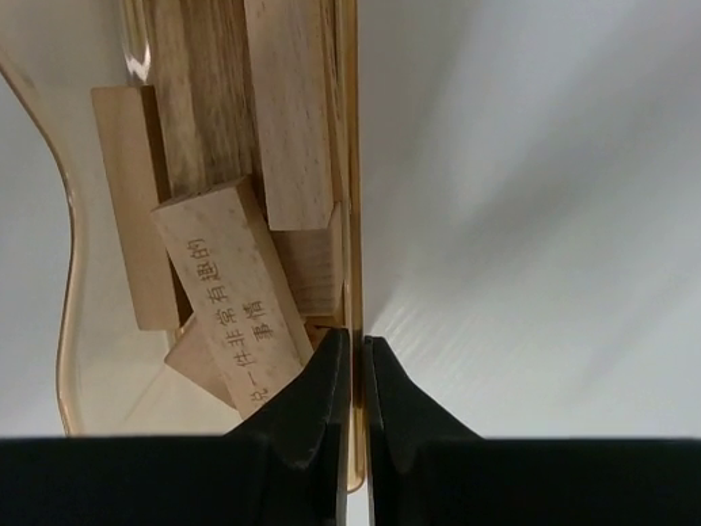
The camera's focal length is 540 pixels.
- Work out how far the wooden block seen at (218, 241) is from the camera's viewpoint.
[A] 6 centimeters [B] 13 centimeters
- B
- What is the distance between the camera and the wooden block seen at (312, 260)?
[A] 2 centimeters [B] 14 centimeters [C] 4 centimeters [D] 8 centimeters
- B
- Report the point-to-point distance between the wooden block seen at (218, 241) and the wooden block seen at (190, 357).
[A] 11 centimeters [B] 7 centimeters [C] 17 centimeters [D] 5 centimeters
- D
